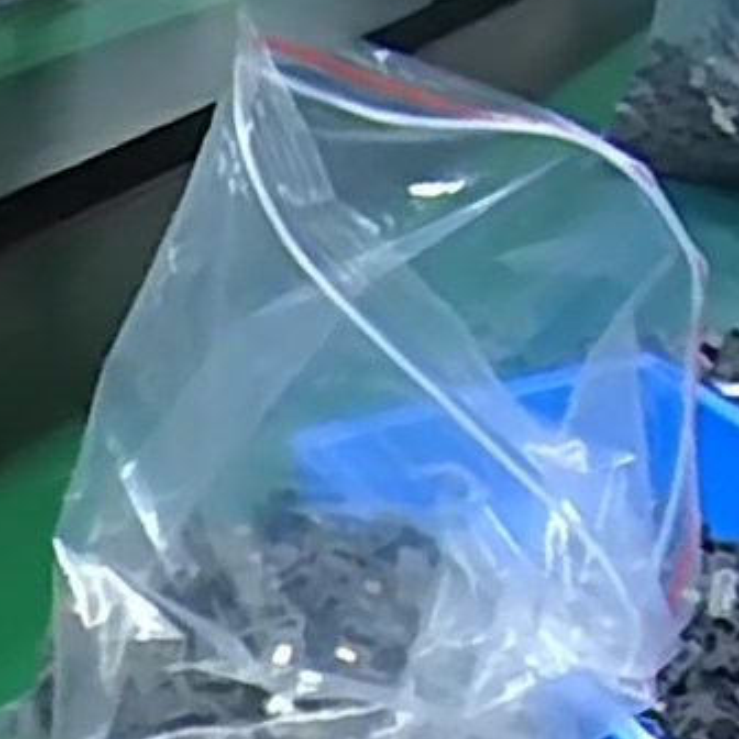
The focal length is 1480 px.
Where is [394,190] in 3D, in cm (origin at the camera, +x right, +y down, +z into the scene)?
(0.7, -4.9, 40.5)

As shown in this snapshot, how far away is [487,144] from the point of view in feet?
1.297

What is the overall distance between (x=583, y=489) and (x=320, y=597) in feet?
0.288

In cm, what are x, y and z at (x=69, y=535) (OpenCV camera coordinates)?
(-7.9, 4.4, 39.3)

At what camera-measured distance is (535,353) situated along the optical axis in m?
0.453

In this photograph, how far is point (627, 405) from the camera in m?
0.449

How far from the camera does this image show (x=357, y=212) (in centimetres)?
40.9

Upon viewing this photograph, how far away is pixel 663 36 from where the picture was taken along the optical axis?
1.187 meters

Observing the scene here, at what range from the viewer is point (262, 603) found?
44.9 cm

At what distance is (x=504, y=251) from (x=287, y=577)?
0.121m

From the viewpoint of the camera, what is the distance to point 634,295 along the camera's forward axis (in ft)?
1.431

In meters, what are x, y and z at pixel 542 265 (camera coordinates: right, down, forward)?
(0.052, -0.031, 0.440)

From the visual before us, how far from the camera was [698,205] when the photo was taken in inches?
43.68

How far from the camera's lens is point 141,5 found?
171.5cm
